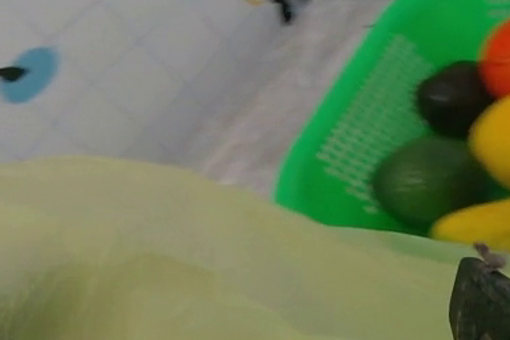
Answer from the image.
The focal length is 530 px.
Input: Were the dark green fruit seen at <452, 97> exchanged with an item placed at the very middle of the picture, in which direction, left or right, would the item be carried?
Output: Right.
Input: Should a planner that only sees the left half of the picture be able to grasp the dark green fruit seen at <452, 97>?
Output: No.
